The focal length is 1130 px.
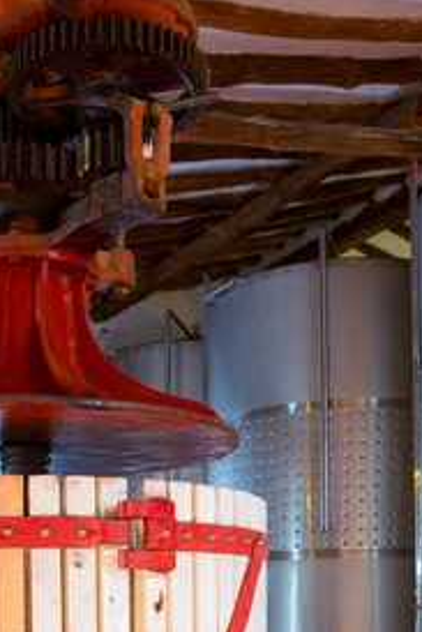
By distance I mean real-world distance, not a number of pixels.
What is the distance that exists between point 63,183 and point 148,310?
27.6 ft

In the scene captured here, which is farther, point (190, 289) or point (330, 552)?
point (190, 289)

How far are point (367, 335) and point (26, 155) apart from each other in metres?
4.77

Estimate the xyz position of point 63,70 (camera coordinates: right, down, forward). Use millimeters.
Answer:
(-376, -617, 2987)

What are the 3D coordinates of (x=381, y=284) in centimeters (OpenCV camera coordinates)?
(113, -20, 763)

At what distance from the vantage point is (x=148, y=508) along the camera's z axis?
2522 mm

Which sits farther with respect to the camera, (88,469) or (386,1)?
(386,1)

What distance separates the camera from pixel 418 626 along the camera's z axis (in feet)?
20.5

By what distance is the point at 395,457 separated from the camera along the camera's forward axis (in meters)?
7.33

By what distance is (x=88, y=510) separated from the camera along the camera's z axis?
2.49 metres

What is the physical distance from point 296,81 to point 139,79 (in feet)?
12.7

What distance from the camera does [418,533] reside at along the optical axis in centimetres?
646

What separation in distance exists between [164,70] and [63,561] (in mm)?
1359

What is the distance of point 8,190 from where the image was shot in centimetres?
317

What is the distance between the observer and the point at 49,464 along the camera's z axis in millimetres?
3562

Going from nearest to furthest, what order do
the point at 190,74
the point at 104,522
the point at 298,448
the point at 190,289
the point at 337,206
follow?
the point at 104,522 → the point at 190,74 → the point at 298,448 → the point at 337,206 → the point at 190,289

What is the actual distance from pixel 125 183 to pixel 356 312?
496cm

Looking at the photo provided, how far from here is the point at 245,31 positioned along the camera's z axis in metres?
6.23

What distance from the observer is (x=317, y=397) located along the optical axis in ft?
24.7

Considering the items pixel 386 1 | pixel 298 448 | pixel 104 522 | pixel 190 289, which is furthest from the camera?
pixel 190 289

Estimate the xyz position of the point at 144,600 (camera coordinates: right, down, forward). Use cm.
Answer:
(-15, 64, 250)

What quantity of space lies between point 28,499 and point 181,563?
0.39 meters

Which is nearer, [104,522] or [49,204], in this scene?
[104,522]
